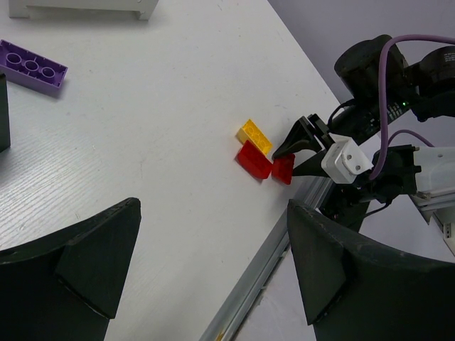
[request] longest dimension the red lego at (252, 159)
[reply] roughly 64 mm
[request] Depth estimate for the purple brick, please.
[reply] roughly 295 mm
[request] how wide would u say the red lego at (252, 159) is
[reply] roughly 38 mm
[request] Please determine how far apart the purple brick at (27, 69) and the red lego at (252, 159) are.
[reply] roughly 310 mm
